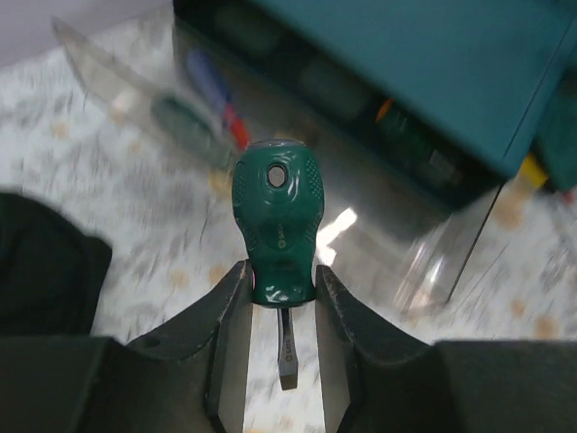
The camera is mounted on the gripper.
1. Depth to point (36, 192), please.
0.365 m
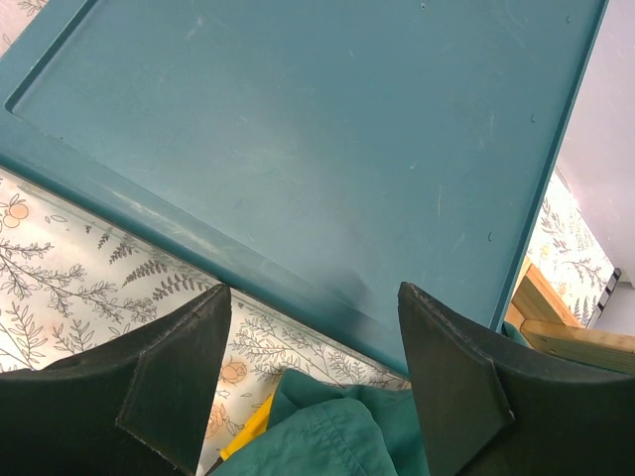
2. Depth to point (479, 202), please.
0.206 m
